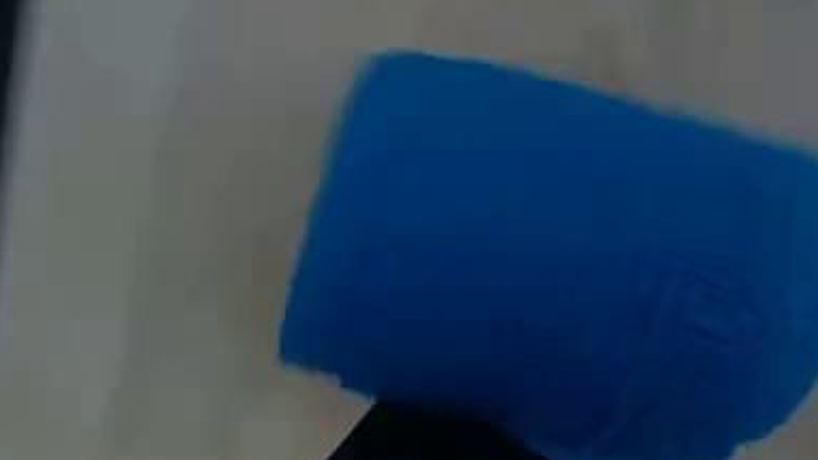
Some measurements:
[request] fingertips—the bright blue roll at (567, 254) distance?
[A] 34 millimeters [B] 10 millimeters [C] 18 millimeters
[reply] A
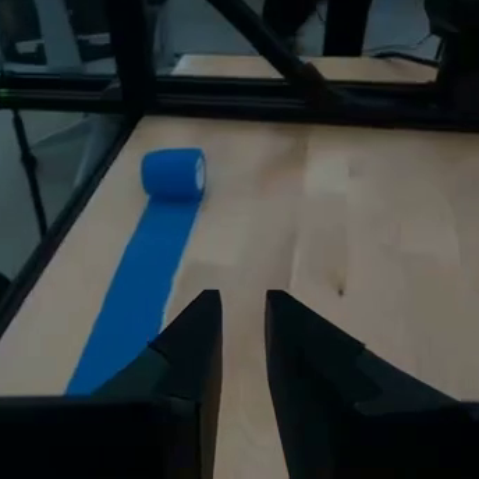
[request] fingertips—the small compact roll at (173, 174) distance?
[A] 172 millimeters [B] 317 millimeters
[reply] B
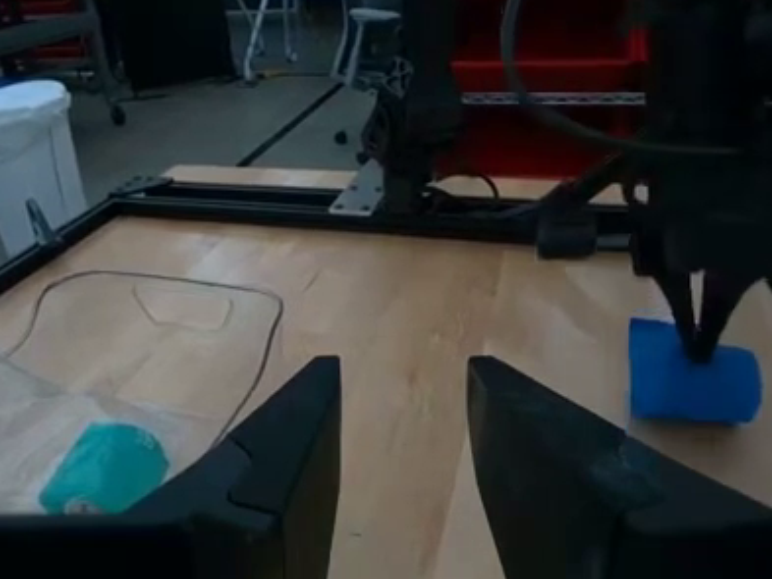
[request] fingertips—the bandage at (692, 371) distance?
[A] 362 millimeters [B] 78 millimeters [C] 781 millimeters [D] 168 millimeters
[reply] A
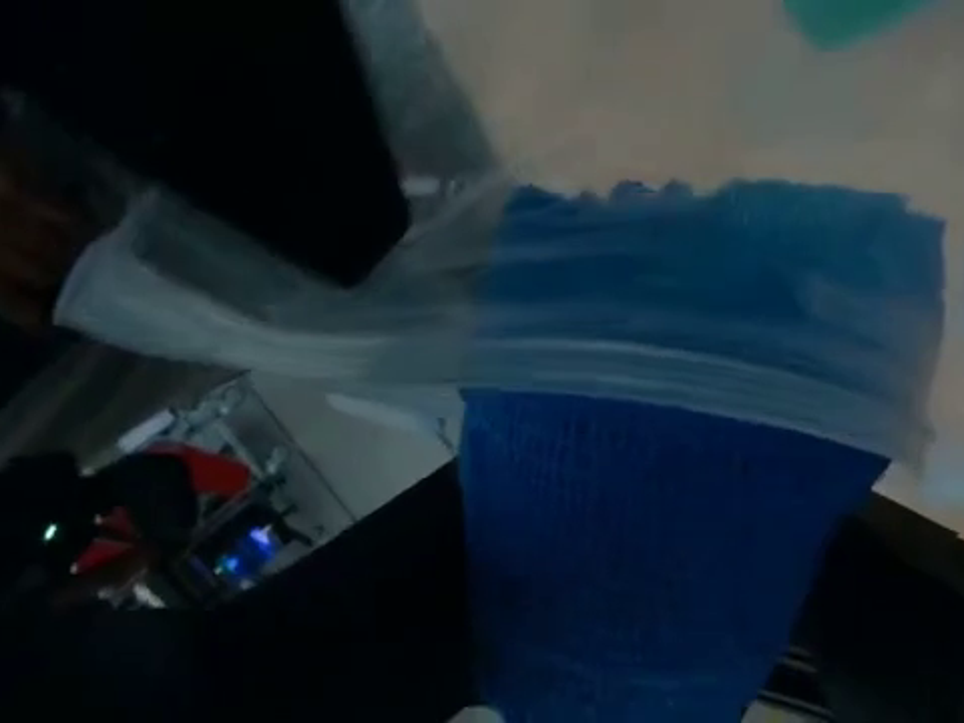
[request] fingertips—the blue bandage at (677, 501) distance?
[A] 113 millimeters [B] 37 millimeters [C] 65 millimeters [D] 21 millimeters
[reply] B
